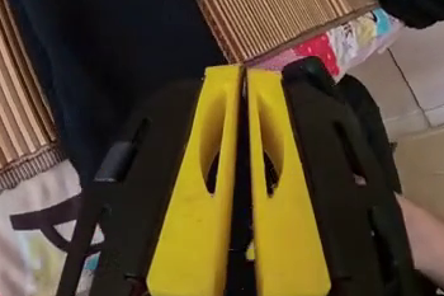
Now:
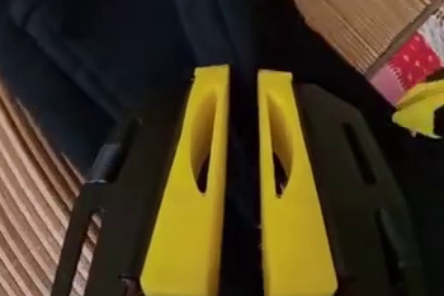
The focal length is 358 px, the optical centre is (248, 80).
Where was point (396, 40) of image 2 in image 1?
[304, 33]
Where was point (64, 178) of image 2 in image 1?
[27, 56]
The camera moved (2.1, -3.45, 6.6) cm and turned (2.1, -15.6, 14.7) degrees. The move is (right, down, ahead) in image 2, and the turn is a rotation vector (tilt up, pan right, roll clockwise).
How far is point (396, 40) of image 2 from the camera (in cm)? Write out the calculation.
In image 1: (304, 33)
Lens distortion: too large to triangulate
Estimated depth ≈ 41.3 cm
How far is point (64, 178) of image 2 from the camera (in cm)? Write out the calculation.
In image 1: (27, 56)
Lens distortion: too large to triangulate
Estimated depth ≈ 19.3 cm
